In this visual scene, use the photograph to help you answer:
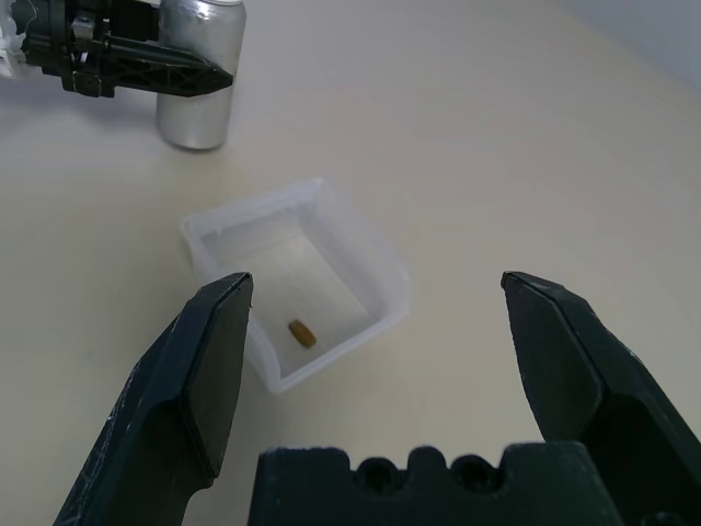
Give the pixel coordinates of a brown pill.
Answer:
(303, 334)

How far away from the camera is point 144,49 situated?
0.878 feet

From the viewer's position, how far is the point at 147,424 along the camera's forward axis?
7.0cm

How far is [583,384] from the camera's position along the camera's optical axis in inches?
3.22

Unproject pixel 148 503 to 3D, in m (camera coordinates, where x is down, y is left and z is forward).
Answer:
(0.038, 0.031, 0.068)

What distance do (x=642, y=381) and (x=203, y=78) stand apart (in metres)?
0.299

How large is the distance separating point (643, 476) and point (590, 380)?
0.054ft

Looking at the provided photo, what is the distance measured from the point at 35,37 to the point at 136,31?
63 mm

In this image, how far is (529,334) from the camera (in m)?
0.107

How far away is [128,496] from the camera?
0.206 feet

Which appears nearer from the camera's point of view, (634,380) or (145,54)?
(634,380)

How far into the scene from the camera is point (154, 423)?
7.2cm

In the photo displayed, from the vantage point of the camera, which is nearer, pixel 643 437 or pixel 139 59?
pixel 643 437

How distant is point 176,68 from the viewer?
27.9cm

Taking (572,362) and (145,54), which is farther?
(145,54)

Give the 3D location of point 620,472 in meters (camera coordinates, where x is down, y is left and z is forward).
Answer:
(0.038, -0.050, 0.077)

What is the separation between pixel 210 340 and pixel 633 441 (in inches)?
3.16

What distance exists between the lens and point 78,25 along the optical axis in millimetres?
249
